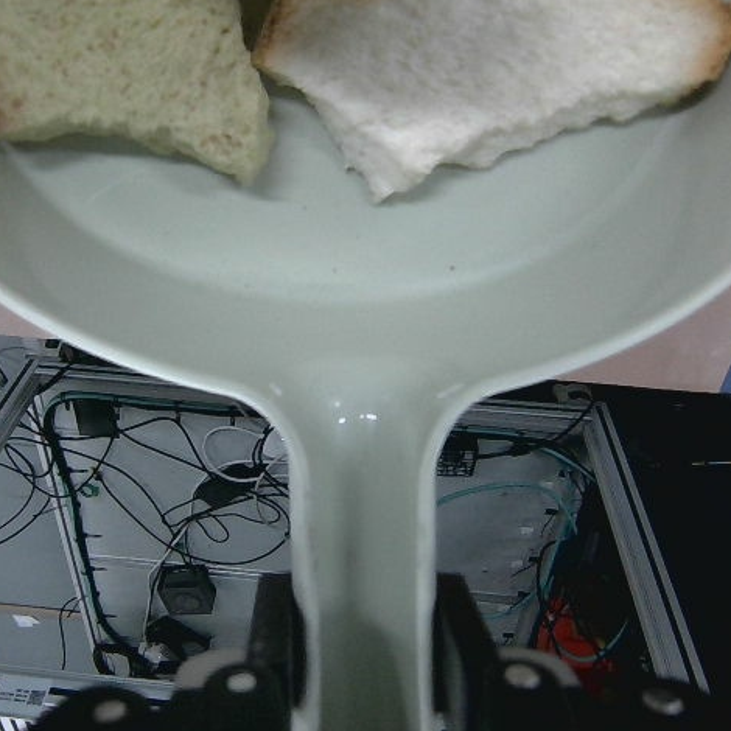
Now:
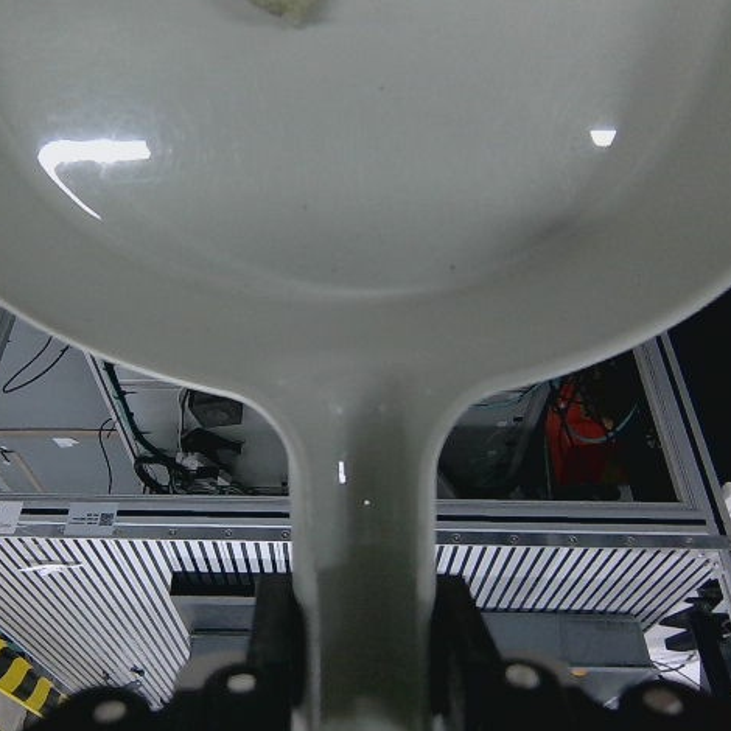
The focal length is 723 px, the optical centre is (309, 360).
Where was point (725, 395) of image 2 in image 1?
[720, 616]
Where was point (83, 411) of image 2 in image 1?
[47, 586]
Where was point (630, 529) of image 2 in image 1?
out of view
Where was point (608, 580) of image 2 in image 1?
out of view
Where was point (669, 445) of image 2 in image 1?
[661, 666]
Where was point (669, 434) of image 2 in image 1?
[661, 653]
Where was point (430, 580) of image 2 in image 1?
moved
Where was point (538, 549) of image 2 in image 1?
out of view
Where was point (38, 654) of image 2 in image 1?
out of view
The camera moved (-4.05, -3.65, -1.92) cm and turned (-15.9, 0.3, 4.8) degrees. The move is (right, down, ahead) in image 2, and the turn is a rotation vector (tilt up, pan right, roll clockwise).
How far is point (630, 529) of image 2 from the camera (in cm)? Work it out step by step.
Same point in image 1: out of view, so can't triangulate
Estimated depth ~ 100.1 cm
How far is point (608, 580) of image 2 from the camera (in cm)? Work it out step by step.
Same point in image 1: out of view, so can't triangulate
Estimated depth ~ 107.7 cm
